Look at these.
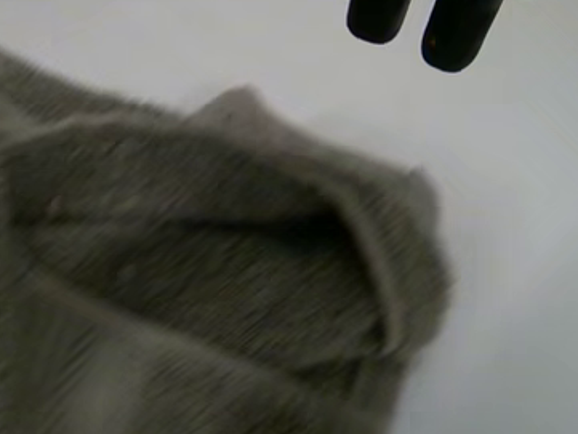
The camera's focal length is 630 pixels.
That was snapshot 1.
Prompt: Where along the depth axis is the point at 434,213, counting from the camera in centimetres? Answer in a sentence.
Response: I'd estimate 29.6 centimeters.

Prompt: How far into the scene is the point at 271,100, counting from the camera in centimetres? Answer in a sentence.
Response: I'd estimate 31.4 centimeters.

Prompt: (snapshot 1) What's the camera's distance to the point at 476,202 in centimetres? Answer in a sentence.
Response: The point at 476,202 sits about 31.0 centimeters away.

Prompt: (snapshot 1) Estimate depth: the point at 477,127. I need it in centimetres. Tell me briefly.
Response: Around 35.2 centimeters.

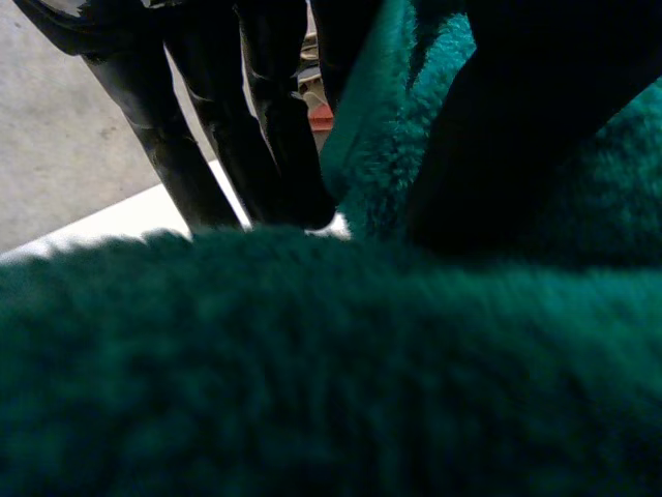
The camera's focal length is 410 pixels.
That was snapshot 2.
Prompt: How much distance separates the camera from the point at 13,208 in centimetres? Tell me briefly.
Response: Close to 53.2 centimeters.

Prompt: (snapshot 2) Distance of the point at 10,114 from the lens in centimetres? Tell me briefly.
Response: 52.8 centimeters.

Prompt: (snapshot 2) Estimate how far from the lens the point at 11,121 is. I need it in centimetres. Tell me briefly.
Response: Around 52.9 centimeters.

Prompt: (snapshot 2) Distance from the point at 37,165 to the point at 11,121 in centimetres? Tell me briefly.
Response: 6.0 centimeters

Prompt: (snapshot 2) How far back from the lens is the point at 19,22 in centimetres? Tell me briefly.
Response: Maybe 53.7 centimeters.

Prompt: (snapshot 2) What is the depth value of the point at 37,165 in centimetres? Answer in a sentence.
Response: The point at 37,165 sits about 55.7 centimeters away.

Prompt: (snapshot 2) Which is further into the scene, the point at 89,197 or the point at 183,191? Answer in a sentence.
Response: The point at 89,197 is the farther one.

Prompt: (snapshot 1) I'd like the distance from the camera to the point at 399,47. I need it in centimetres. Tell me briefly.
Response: 38.3 centimeters.

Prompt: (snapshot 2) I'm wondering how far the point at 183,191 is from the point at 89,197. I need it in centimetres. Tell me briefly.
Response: Just about 59.5 centimeters.

